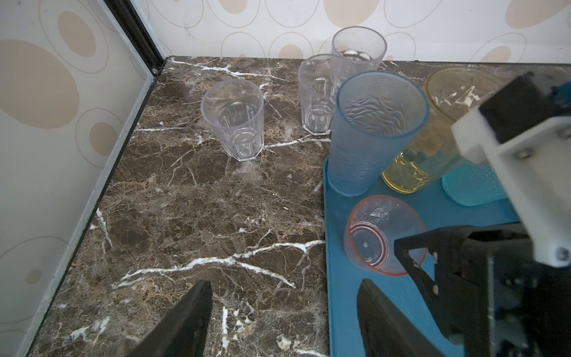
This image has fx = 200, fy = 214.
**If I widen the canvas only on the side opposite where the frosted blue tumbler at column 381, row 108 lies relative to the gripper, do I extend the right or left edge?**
Left

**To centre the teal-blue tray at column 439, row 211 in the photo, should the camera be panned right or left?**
Right

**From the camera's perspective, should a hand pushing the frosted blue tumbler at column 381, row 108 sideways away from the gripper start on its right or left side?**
Left

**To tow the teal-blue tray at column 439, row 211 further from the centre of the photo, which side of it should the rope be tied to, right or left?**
Right

